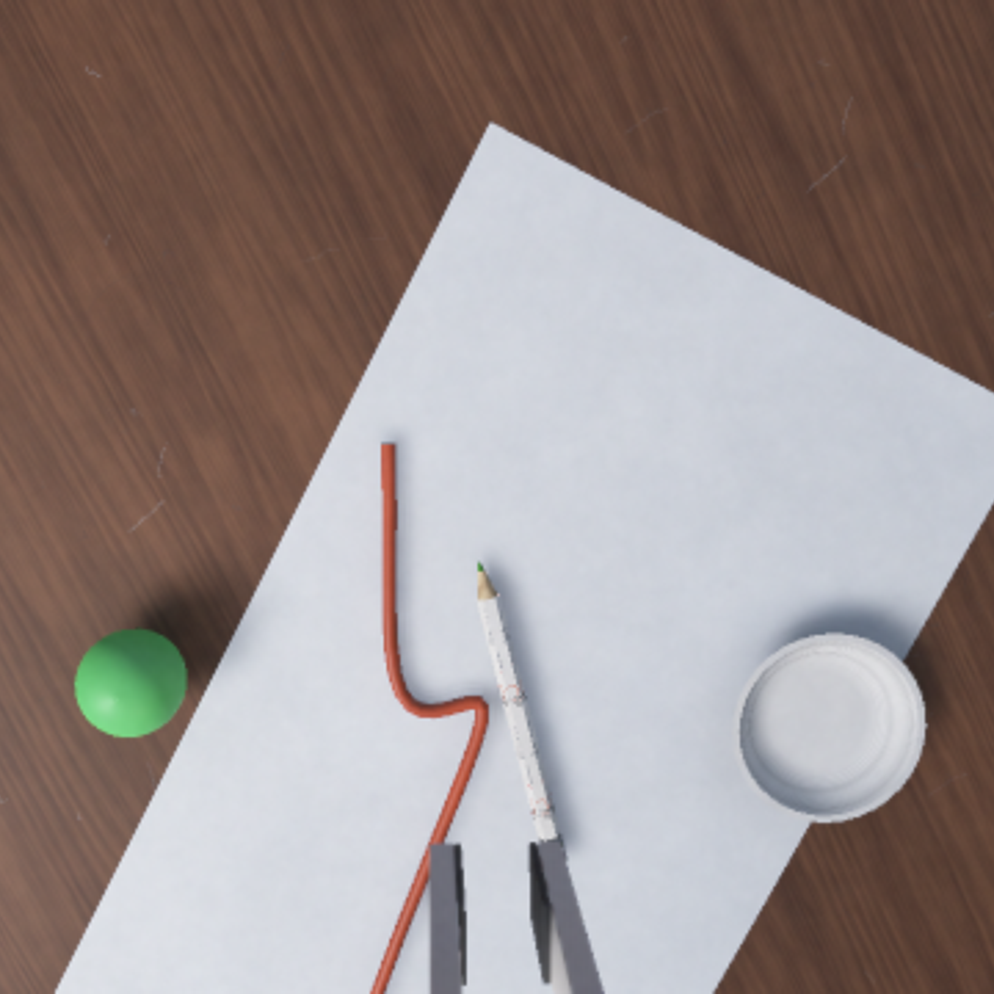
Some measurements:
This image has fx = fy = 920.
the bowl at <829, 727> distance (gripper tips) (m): 0.294
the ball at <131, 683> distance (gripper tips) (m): 0.232
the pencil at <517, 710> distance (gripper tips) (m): 0.236
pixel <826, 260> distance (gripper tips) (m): 0.317
